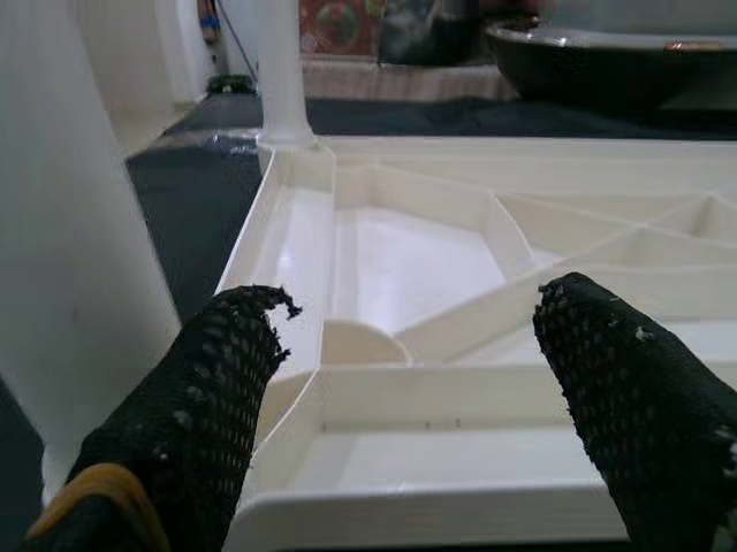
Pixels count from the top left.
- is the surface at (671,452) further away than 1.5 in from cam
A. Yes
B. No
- A. Yes
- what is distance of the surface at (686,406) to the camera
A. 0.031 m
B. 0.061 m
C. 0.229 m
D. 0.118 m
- B. 0.061 m
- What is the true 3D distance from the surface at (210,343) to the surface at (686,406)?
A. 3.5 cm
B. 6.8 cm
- B. 6.8 cm
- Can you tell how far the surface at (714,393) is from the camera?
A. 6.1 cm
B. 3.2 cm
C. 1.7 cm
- A. 6.1 cm
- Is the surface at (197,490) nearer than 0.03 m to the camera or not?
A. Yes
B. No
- B. No
